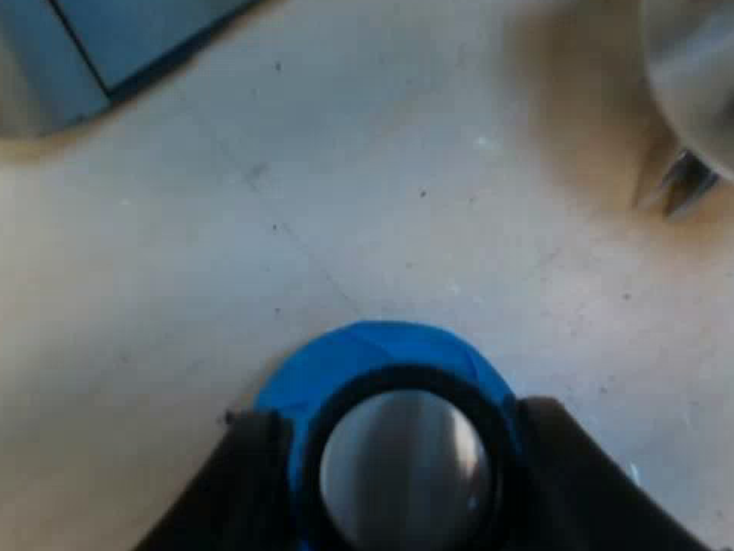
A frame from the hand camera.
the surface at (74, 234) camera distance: 18.0 centimetres.
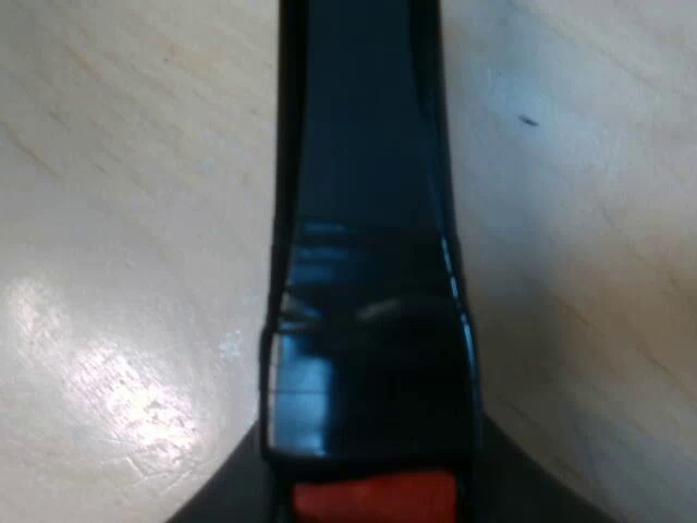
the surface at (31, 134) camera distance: 15.0 centimetres.
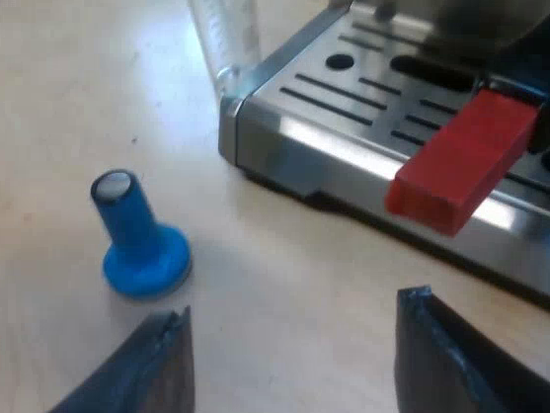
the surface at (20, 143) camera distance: 46.4 centimetres.
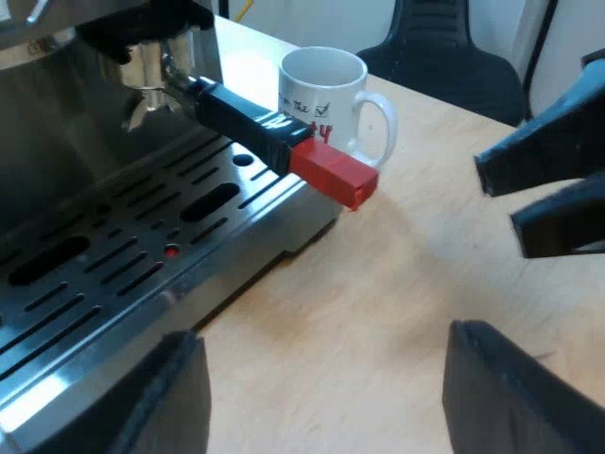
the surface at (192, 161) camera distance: 46.4 centimetres.
